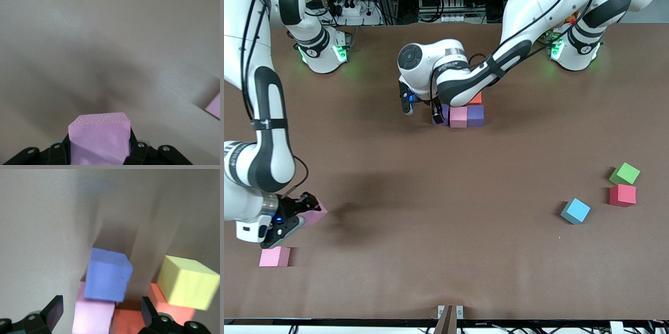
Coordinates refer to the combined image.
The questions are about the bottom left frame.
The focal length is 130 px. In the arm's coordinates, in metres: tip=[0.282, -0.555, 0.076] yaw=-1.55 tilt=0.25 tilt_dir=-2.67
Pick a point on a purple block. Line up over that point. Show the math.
Purple block: pixel (107, 275)
Going straight down, the gripper lands at: (102, 295)
Offset right in the image ≈ 0.008 m
Offset up in the image ≈ 0.030 m
Image right, in the arm's axes = (cos(yaw), sin(yaw)) = (cos(-1.55), sin(-1.55)) = (0.021, -1.000)
Image up, in the arm's axes = (-sin(yaw), cos(yaw)) = (1.000, 0.021)
Move = offset right × image right + offset up × image up = 0.008 × (0.021, -1.000) + 0.030 × (1.000, 0.021) = (0.030, -0.007) m
Target = tip + move = (0.282, -0.555) + (0.030, -0.007) = (0.312, -0.562) m
Distance to move = √(0.030² + (-0.007)²) = 0.031 m
Lined up before the move (within 0.02 m)? 0.031 ≥ 0.02, so no
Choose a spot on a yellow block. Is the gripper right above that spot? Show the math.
Yellow block: pixel (187, 282)
Going straight down, the gripper lands at: (102, 295)
Offset right in the image ≈ 0.123 m
Offset up in the image ≈ 0.007 m
Image right, in the arm's axes = (cos(yaw), sin(yaw)) = (cos(-1.55), sin(-1.55)) = (0.021, -1.000)
Image up, in the arm's axes = (-sin(yaw), cos(yaw)) = (1.000, 0.021)
Move = offset right × image right + offset up × image up = 0.123 × (0.021, -1.000) + 0.007 × (1.000, 0.021) = (0.010, -0.123) m
Target = tip + move = (0.282, -0.555) + (0.010, -0.123) = (0.292, -0.678) m
Distance to move = √(0.010² + (-0.123)²) = 0.123 m
Lined up (within 0.02 m)? 0.123 ≥ 0.02, so no
